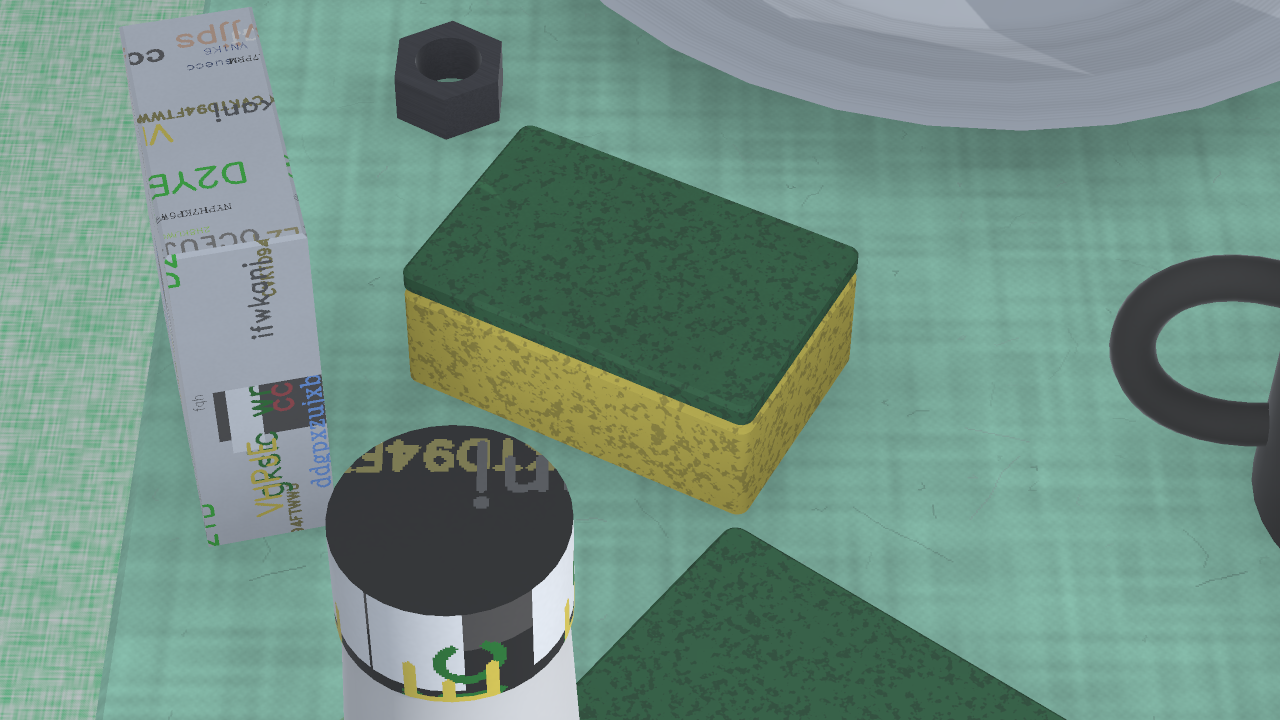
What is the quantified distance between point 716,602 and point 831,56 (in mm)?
191

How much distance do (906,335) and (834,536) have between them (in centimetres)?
6.4

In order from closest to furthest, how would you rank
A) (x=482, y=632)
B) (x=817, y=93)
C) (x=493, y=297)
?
(x=482, y=632)
(x=493, y=297)
(x=817, y=93)

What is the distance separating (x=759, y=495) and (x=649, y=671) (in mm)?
83

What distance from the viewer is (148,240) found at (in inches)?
71.85

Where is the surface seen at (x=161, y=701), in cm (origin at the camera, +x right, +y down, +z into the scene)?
(-10.0, 7.2, 62.7)

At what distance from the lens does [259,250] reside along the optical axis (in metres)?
0.59

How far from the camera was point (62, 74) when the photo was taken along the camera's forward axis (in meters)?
1.93

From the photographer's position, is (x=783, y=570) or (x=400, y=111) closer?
(x=783, y=570)

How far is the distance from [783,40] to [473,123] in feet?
0.26

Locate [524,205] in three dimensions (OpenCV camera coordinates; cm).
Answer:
(-2.6, -3.5, 67.6)

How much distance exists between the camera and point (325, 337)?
0.70 metres

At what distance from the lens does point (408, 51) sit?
0.75 meters

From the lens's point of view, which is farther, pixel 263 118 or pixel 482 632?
pixel 263 118

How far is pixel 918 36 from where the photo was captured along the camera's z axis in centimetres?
76.2

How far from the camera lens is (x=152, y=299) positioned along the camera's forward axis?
5.877 ft

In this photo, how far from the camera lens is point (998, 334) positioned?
70.1 cm
